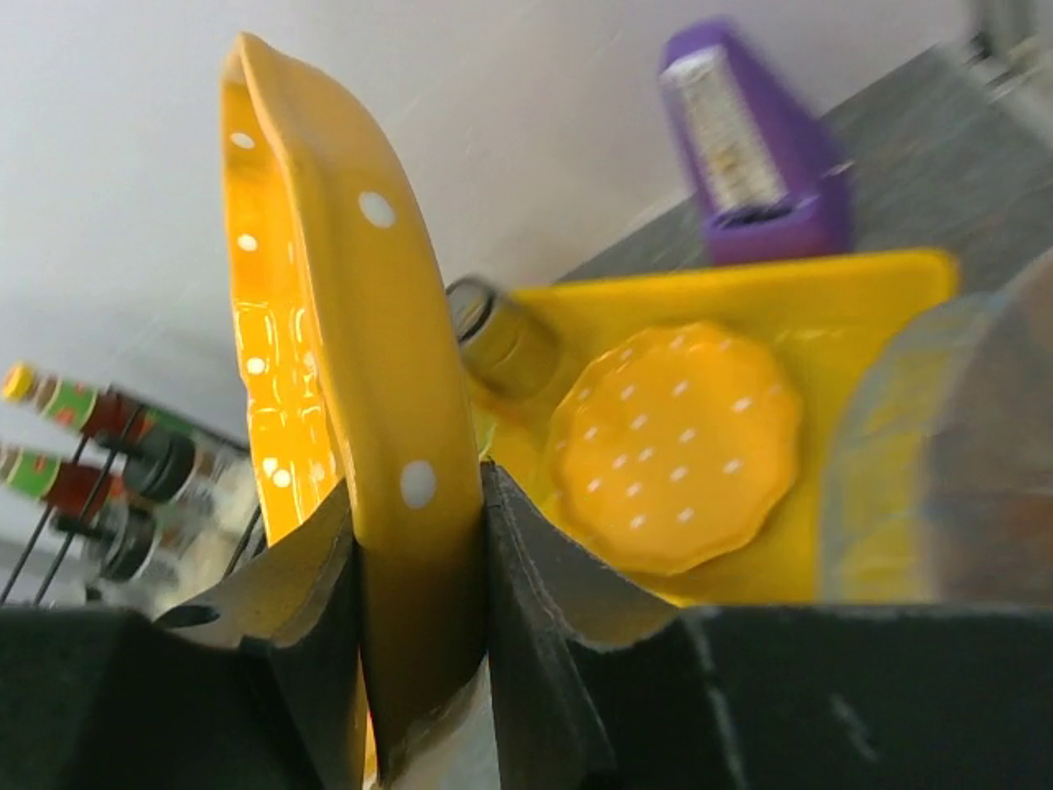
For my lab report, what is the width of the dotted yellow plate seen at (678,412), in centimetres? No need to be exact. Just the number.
19
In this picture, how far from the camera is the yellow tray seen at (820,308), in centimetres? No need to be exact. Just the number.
49
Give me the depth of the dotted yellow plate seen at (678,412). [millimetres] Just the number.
548
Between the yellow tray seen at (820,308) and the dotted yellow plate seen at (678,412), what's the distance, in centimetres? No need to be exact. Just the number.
12
